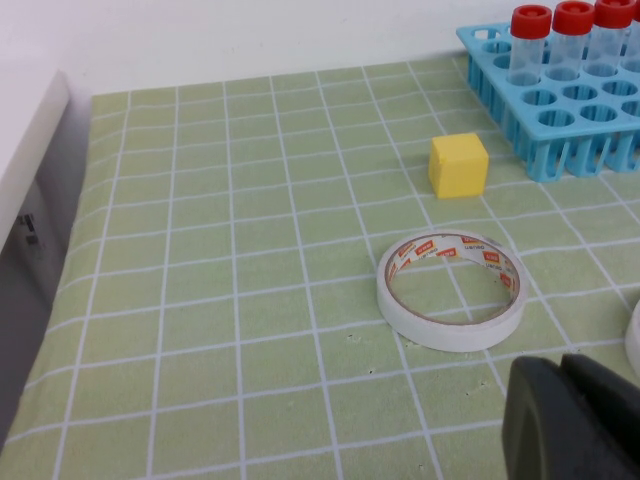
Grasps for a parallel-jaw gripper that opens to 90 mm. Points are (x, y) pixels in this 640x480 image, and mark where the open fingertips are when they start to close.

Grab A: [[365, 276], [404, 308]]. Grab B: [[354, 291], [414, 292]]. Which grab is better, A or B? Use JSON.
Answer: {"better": "B", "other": "finger_hits_object"}

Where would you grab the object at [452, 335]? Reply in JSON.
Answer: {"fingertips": [[361, 282], [409, 287]]}

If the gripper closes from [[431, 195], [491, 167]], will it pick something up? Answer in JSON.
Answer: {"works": true}

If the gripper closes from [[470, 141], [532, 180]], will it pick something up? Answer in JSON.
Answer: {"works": false, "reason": "misses"}

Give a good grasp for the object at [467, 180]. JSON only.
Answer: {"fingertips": [[419, 180], [492, 172]]}

